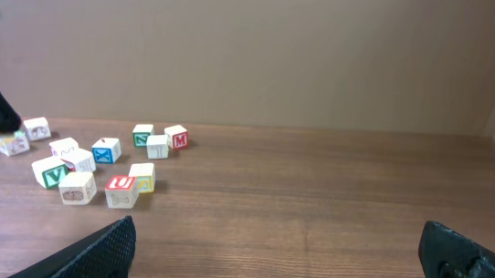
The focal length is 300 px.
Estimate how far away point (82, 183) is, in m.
0.371
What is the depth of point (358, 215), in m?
0.401
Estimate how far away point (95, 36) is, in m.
0.554
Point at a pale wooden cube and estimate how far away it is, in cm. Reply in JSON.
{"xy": [78, 190], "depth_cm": 37.0}
